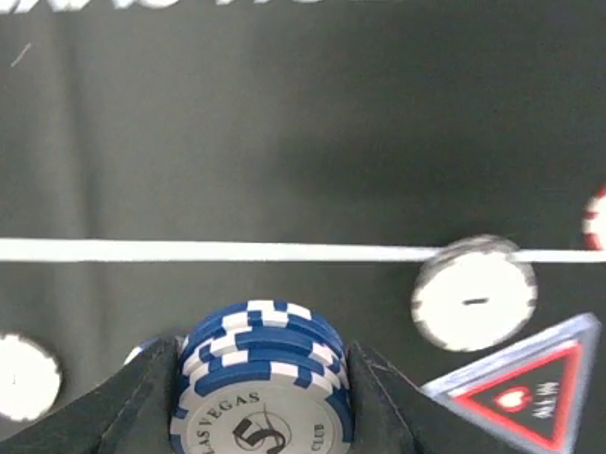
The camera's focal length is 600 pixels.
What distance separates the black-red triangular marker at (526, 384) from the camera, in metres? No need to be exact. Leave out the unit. 0.25
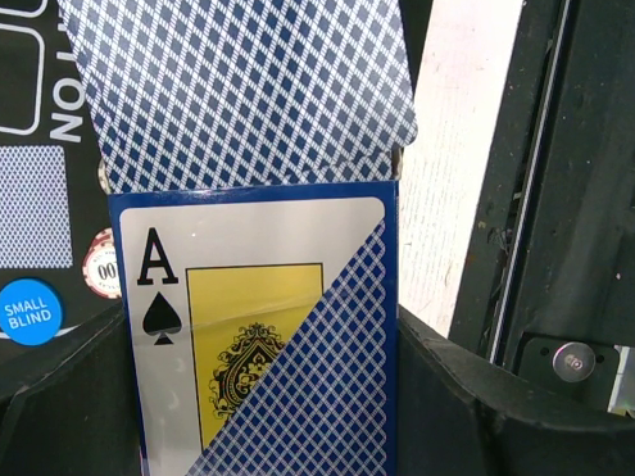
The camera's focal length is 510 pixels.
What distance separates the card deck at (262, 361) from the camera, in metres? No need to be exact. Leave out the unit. 0.12
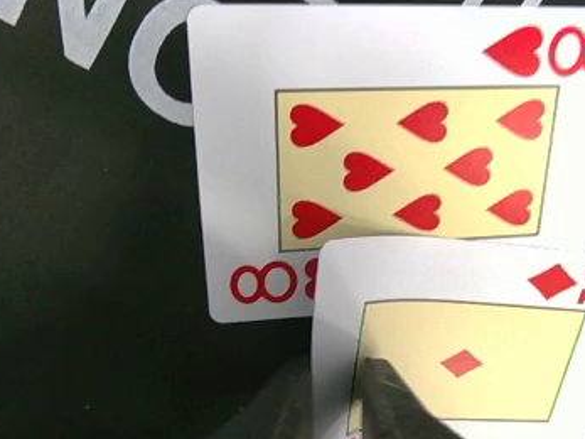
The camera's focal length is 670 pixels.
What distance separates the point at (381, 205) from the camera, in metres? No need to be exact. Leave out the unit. 0.14
